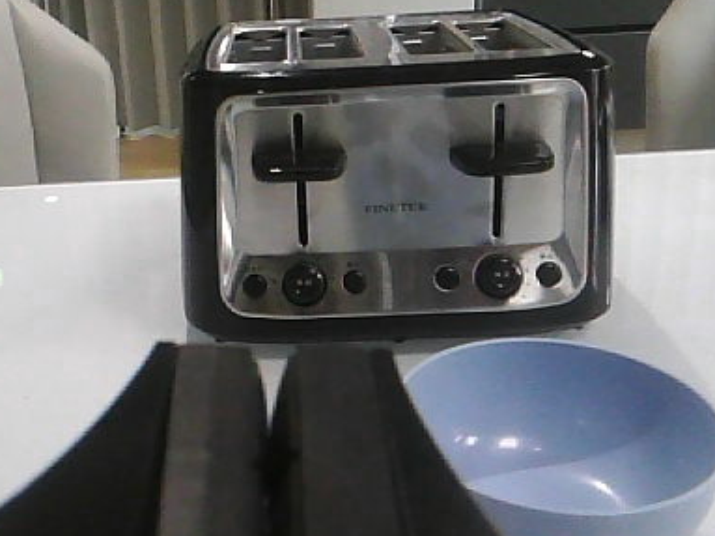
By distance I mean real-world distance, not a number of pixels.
> Find the distance between the spot at pixel (381, 169) and the spot at pixel (366, 232).
Around 4 cm.
> Quick sanity check: the spot at pixel (519, 25) more than 100 cm out from the camera?
Nope.
> For the spot at pixel (609, 462) and the spot at pixel (381, 169), which is farther from the camera?
The spot at pixel (381, 169).
> Need the closer of the spot at pixel (366, 232) and the spot at pixel (600, 484) to the camera.
The spot at pixel (600, 484).
